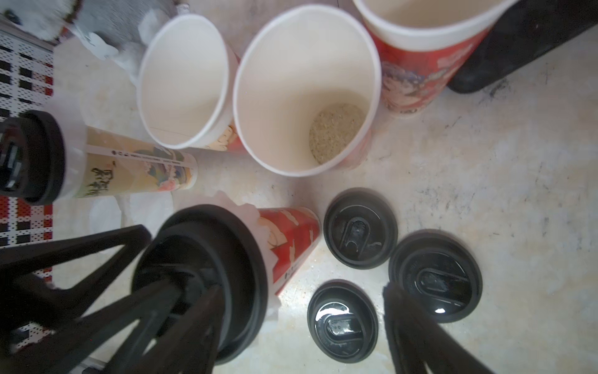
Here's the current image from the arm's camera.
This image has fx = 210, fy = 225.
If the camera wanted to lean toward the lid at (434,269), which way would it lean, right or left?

right

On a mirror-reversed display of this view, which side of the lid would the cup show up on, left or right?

right

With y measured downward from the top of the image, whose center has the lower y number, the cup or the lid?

the cup

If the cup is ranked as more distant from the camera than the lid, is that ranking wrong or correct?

wrong

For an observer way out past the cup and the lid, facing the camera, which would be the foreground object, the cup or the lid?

the lid

